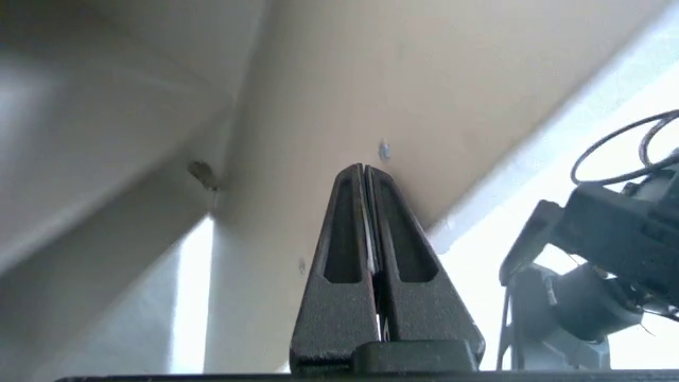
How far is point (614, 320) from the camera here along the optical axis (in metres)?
0.351

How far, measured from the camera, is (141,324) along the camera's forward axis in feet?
1.996

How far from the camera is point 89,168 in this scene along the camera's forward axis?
0.340m

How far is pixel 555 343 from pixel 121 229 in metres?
0.637

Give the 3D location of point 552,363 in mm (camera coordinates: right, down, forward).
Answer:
(238, 188, 380)

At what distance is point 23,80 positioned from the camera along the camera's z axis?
0.352 meters

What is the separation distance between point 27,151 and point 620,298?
596 mm

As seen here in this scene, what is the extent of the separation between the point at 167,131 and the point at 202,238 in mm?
354

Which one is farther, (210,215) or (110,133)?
(210,215)

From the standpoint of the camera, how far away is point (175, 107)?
1.437ft

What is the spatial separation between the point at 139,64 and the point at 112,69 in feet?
0.116

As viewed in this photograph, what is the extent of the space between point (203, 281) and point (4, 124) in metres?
0.457

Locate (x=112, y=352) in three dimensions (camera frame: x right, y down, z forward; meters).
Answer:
(-0.375, 0.263, 0.566)

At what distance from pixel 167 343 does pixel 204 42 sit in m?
0.513

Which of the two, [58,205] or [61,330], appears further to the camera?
[61,330]

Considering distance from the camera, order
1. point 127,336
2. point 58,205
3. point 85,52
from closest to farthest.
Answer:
point 58,205, point 85,52, point 127,336

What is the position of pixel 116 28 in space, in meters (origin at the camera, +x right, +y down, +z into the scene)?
(-0.298, -0.223, 0.458)

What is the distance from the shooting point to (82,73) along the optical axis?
0.393 m

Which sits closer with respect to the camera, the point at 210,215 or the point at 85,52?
the point at 85,52

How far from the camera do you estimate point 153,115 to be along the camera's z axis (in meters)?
0.413

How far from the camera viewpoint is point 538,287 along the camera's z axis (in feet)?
1.384

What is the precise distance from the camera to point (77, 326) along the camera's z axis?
46.9cm

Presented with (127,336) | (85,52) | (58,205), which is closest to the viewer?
(58,205)
